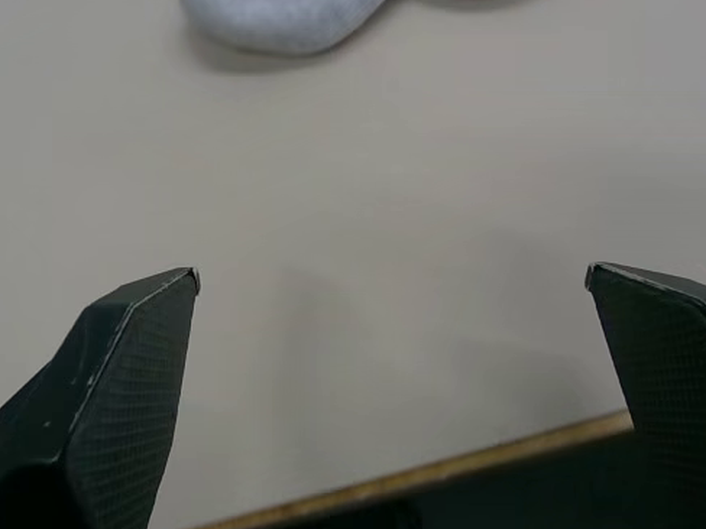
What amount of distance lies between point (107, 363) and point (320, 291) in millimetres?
72

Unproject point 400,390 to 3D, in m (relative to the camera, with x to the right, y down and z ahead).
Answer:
(0.009, 0.025, 0.116)

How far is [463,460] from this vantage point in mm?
110

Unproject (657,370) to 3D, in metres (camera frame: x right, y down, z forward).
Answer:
(0.042, 0.015, 0.080)

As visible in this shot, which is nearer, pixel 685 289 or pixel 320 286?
pixel 685 289

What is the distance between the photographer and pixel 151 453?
0.074m

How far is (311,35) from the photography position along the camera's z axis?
0.176 meters

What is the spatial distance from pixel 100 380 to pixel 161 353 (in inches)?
0.74

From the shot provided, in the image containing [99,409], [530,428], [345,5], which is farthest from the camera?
[345,5]

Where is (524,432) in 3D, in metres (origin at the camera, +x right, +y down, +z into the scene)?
(0.031, 0.030, 0.106)

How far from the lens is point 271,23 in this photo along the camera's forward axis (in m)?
0.182

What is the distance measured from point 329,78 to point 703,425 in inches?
5.37

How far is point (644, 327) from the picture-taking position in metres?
0.083

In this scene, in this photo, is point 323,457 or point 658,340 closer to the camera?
point 658,340

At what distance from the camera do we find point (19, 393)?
6.1 centimetres

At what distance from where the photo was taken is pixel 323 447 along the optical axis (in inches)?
4.51

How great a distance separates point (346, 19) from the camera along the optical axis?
0.569 feet

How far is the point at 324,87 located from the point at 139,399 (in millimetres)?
124

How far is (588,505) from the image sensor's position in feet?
0.382

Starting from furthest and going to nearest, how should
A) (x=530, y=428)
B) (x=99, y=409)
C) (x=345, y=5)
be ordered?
(x=345, y=5), (x=530, y=428), (x=99, y=409)

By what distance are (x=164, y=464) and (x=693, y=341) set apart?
72mm
